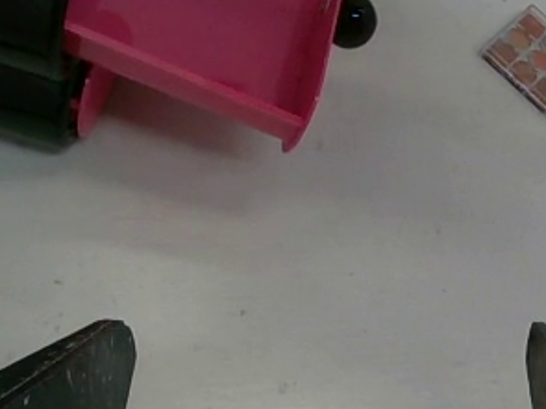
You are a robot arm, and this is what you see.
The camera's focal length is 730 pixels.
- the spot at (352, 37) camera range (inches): 15.5
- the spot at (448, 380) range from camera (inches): 15.6
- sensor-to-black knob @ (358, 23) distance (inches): 15.4
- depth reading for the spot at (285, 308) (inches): 15.6
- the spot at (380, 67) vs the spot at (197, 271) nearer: spot at (197, 271)
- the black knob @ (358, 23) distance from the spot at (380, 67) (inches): 4.0
